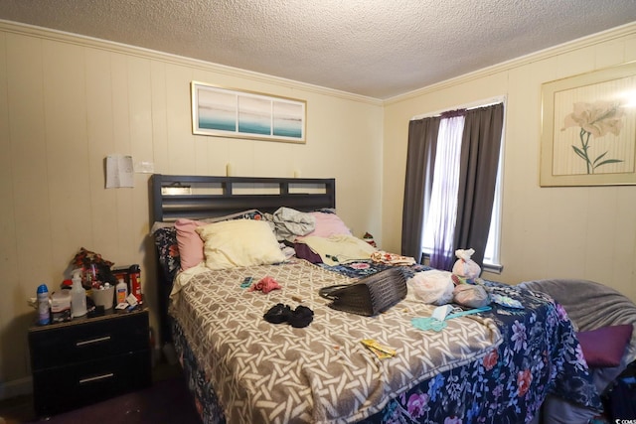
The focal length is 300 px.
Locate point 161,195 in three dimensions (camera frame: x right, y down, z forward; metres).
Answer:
(-1.22, -0.13, 2.36)

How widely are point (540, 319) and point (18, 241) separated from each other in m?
3.12

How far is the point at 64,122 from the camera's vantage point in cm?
212

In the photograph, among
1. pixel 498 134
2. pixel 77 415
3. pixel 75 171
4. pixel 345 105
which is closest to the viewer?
pixel 77 415

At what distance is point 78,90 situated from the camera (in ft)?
7.08

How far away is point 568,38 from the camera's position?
2.16m

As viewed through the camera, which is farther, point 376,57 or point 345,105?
point 345,105

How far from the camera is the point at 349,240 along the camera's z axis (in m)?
2.67

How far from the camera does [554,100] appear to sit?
7.55ft

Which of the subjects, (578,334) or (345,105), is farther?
(345,105)

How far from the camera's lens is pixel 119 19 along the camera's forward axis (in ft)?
6.35

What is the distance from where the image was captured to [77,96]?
216cm

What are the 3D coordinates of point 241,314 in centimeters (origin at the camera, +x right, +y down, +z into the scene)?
(-34, 45, 135)

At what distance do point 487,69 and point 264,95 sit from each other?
202cm

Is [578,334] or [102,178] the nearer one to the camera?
[578,334]

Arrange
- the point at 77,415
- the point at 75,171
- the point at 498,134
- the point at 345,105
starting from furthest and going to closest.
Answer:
the point at 345,105
the point at 498,134
the point at 75,171
the point at 77,415

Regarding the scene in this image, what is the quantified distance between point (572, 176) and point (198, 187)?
293cm

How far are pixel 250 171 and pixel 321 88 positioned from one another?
46.8 inches

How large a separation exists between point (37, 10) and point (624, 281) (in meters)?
4.10

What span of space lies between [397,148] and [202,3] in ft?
8.06

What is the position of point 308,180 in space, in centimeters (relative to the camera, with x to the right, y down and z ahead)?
(-10, -33, 311)

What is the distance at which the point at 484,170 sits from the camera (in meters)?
2.66

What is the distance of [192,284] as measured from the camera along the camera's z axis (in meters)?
1.81
